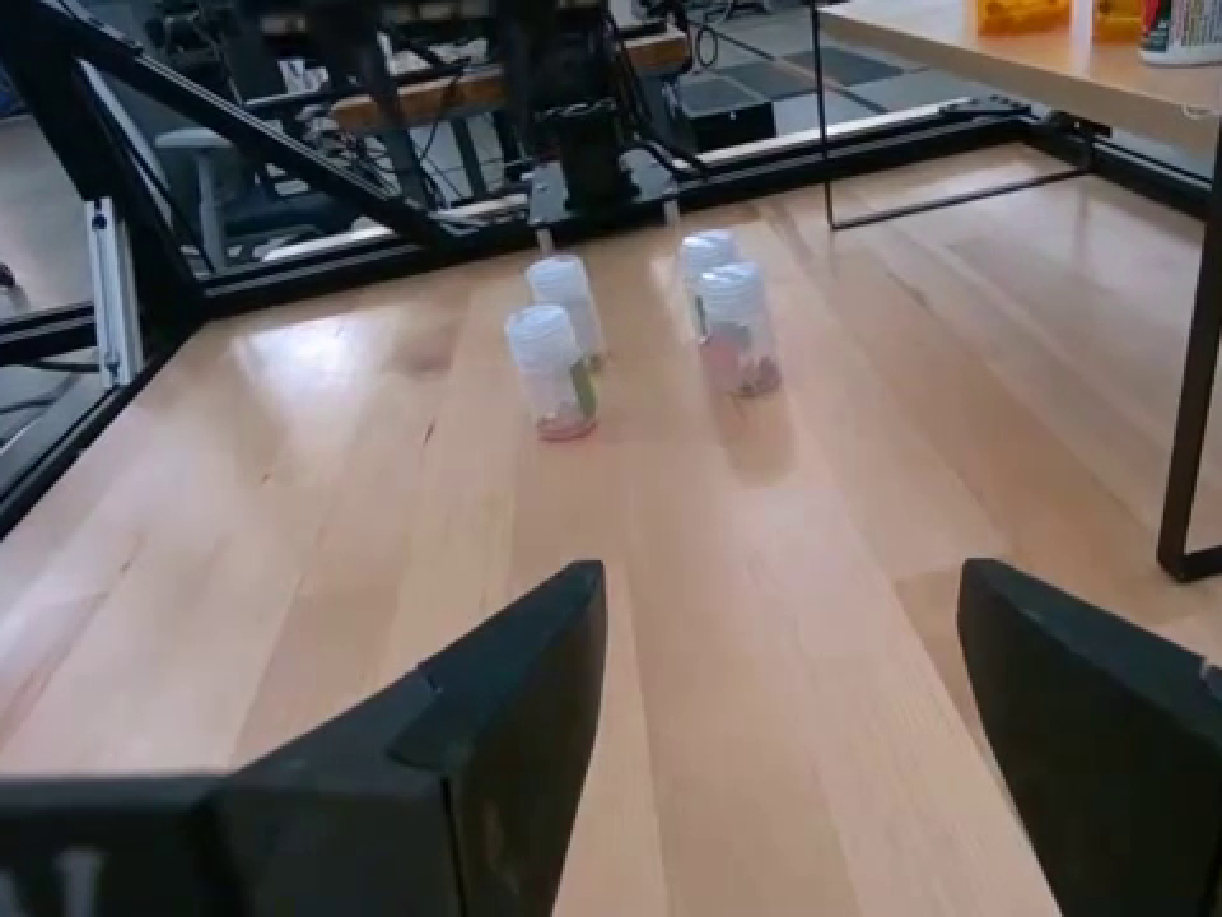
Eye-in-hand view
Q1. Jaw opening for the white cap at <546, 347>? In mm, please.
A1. about 30 mm

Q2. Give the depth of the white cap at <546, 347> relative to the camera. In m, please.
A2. about 0.395 m

